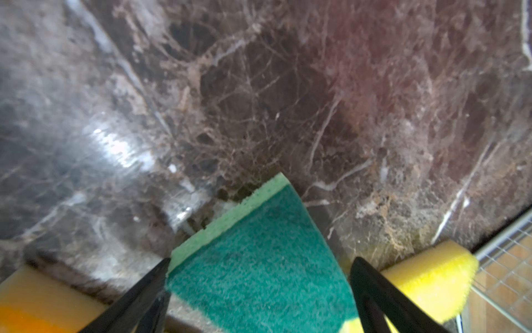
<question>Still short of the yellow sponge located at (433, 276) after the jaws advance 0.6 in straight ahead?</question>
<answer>Yes.</answer>
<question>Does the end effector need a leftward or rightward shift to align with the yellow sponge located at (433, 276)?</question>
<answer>Right.</answer>
